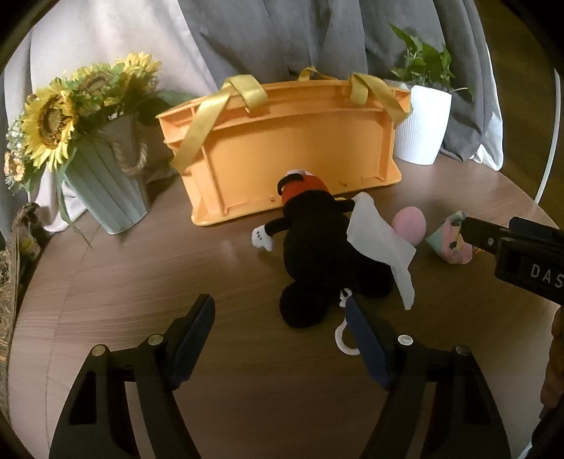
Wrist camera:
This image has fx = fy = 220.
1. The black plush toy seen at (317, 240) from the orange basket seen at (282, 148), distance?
12.0 centimetres
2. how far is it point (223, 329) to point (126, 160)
25.3 centimetres
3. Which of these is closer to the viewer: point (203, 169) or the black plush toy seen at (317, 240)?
the black plush toy seen at (317, 240)
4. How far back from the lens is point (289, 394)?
11.6 centimetres
